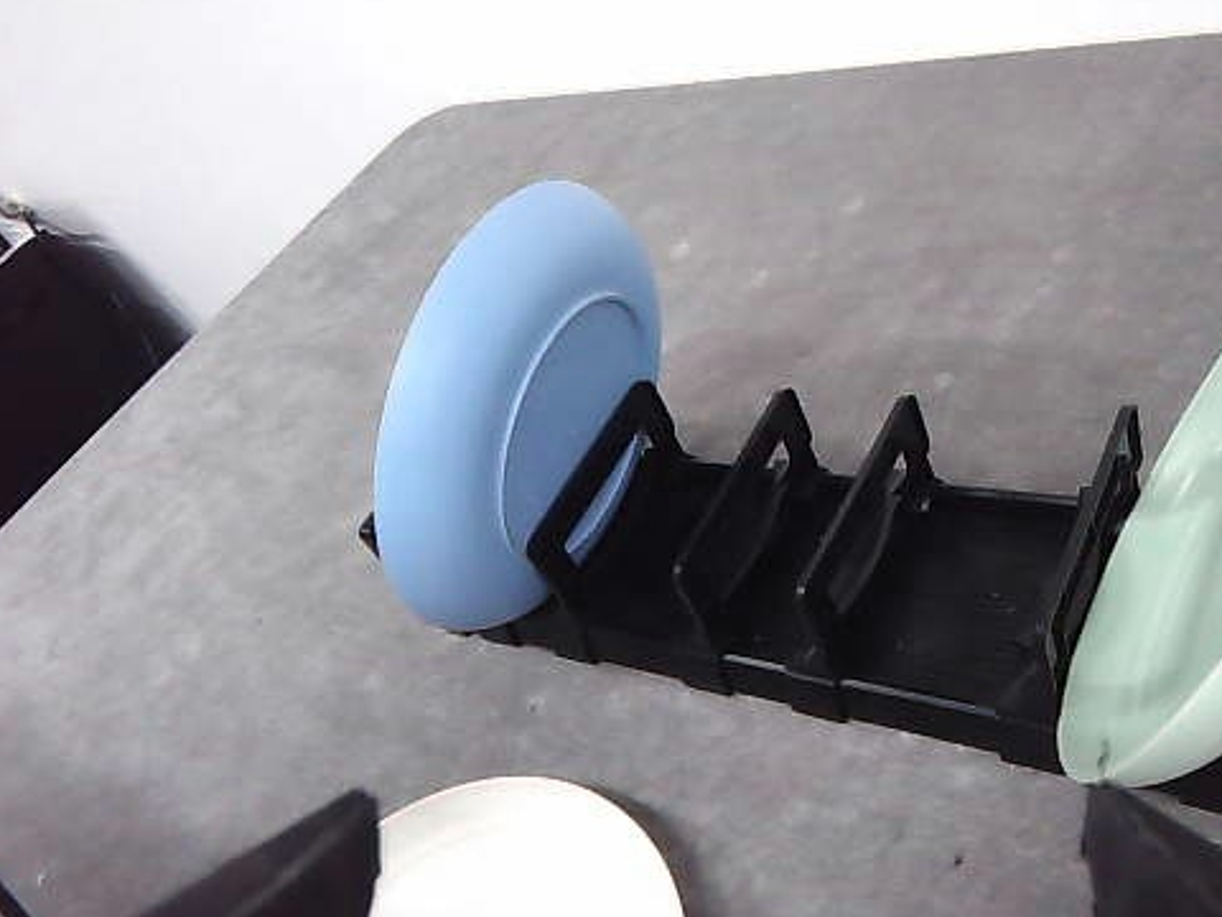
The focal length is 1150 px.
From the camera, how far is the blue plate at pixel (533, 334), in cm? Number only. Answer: 44.1
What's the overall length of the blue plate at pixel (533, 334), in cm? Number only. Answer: 18.3
